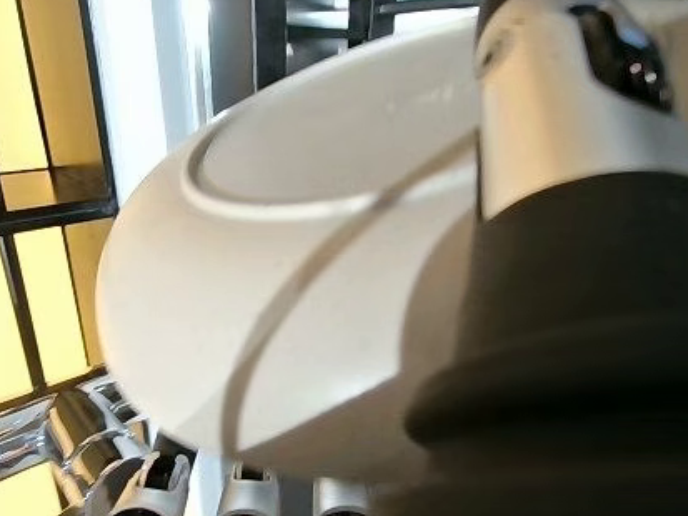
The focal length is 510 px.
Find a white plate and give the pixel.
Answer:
[315, 232]

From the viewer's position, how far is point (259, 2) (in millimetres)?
221

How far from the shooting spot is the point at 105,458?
25.2 cm

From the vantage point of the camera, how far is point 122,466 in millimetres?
250

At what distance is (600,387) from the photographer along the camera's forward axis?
0.050m
